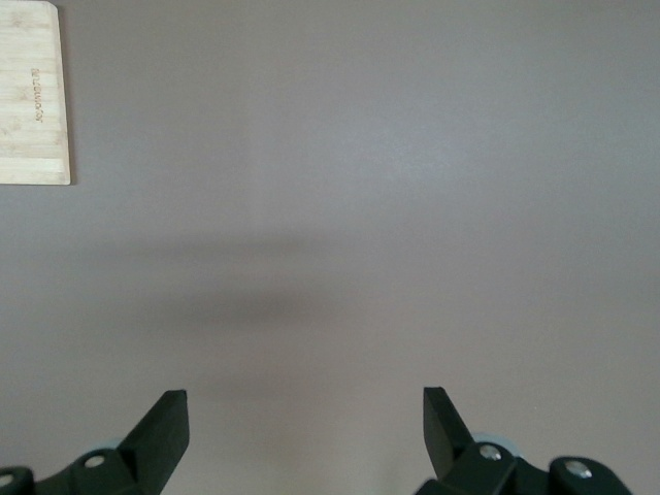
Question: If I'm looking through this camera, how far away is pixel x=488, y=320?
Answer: Around 600 mm.

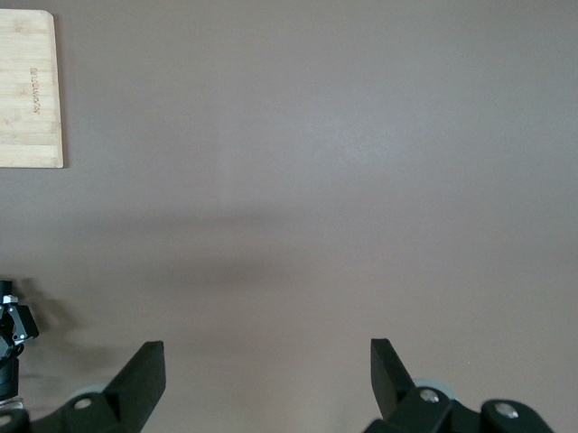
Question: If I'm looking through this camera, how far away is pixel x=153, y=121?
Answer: Around 565 mm.

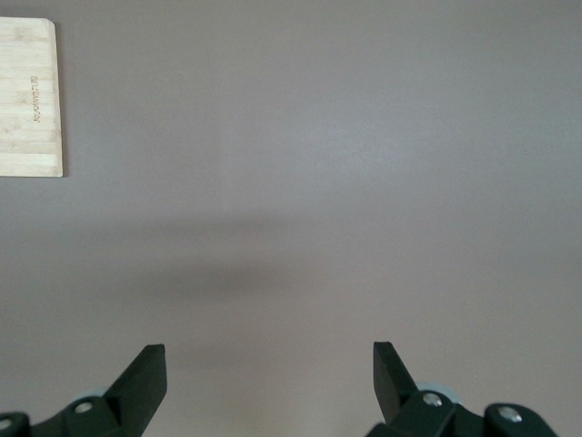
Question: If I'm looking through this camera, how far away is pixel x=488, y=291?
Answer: Around 594 mm.

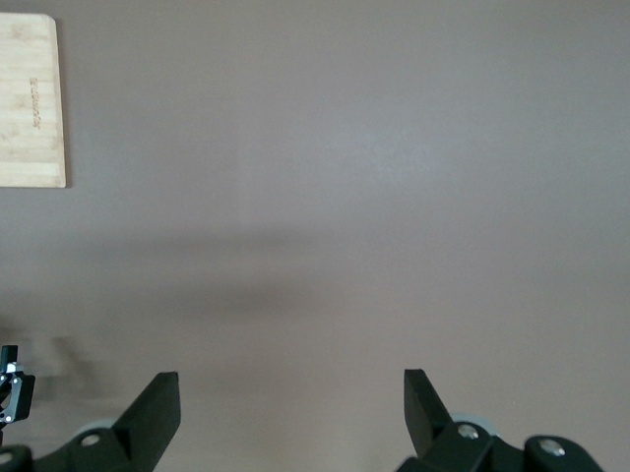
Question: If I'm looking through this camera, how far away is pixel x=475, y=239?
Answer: Around 577 mm.

